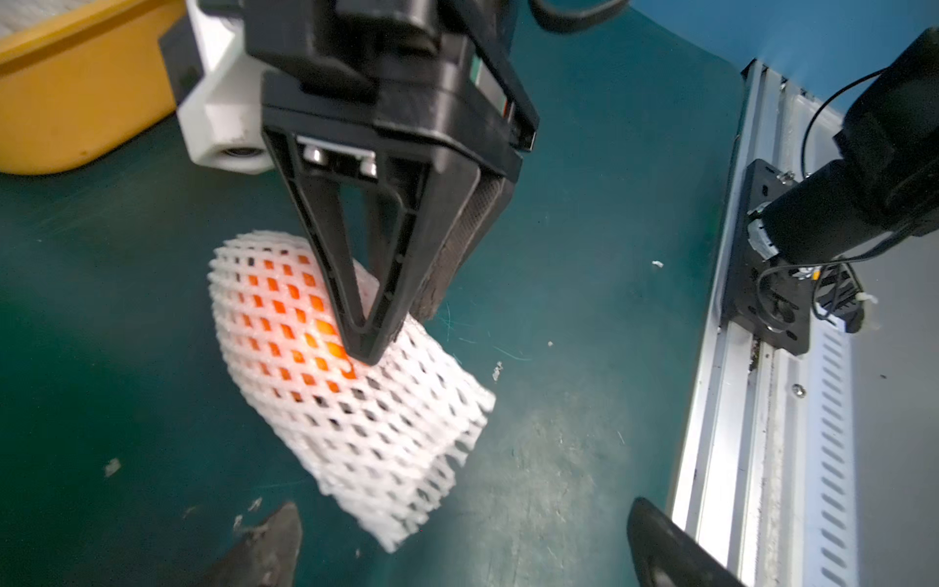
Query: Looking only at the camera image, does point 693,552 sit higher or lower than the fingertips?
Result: Lower.
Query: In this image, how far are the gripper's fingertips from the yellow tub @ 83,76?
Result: ~23.3 cm.
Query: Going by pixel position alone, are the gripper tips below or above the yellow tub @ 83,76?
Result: Below.
